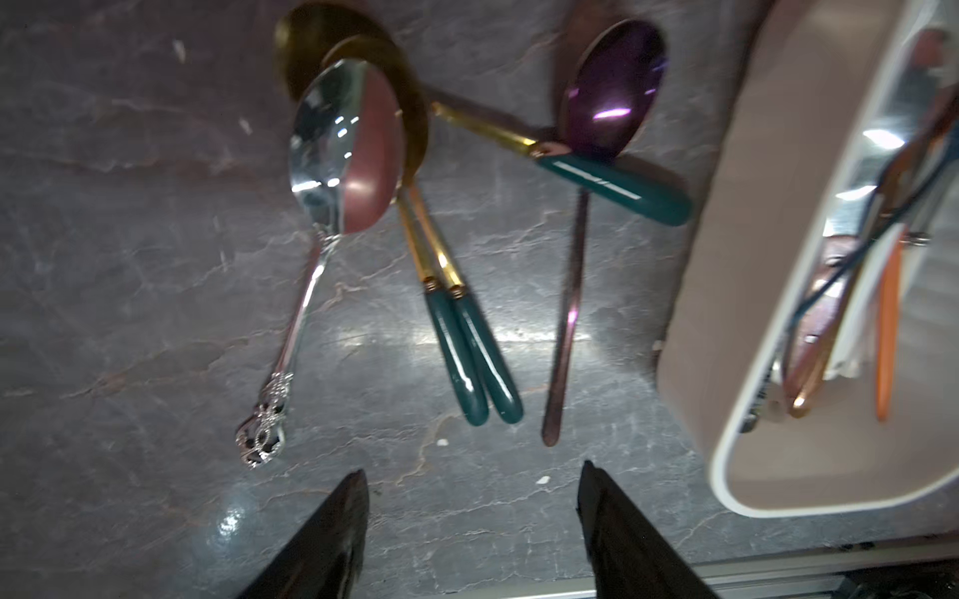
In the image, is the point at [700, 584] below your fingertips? Yes.
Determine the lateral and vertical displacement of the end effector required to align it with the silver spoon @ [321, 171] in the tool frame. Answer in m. 0.055 m left, then 0.071 m up.
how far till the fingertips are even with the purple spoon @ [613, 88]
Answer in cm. ~8.5 cm.
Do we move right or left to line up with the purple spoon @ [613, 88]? Right.
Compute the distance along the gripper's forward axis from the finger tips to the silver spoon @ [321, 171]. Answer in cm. ~6.3 cm.
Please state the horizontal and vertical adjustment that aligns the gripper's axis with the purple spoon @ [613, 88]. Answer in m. 0.052 m right, then 0.097 m up.
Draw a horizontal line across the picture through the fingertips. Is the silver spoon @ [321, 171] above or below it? Above.
